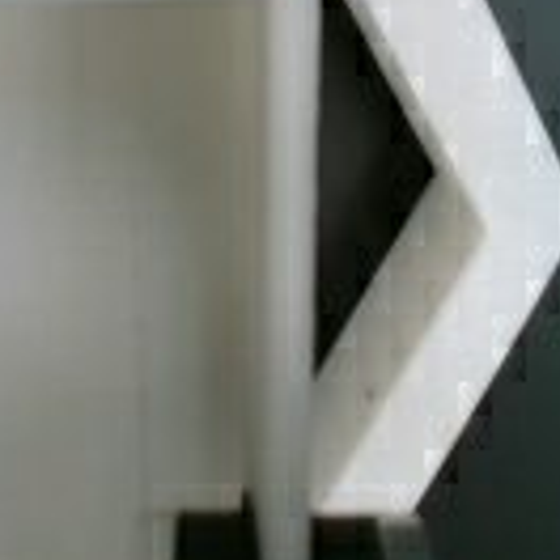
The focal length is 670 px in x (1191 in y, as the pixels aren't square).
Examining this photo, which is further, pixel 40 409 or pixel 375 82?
pixel 375 82

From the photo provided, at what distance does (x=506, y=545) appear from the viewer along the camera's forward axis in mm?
234

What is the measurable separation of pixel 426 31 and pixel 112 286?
0.305 feet

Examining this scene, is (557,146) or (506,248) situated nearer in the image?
(506,248)

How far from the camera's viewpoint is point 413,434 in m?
0.186

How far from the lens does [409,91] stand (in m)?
0.165

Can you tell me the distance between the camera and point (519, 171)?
17.6 centimetres

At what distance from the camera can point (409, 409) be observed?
0.185 m

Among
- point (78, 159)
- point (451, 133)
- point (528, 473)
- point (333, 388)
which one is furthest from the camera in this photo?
point (528, 473)

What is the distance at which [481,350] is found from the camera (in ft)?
0.609

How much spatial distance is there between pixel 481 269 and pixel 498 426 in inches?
2.11

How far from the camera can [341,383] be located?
0.198m

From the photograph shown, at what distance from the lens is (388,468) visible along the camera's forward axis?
18.6 cm

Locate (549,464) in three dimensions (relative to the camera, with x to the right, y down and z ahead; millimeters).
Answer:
(88, 34, 231)

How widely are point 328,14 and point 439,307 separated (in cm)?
5.3

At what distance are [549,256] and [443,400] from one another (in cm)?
3.5

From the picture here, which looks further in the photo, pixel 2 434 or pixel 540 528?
pixel 540 528

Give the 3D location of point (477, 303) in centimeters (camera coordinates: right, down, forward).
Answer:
(5.2, 0.3, 18.3)

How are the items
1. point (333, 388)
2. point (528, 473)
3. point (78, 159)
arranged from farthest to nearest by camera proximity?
1. point (528, 473)
2. point (333, 388)
3. point (78, 159)

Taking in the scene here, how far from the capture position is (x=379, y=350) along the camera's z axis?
0.192 meters

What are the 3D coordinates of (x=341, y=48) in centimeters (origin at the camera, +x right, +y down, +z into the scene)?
(1.7, -3.6, 18.7)
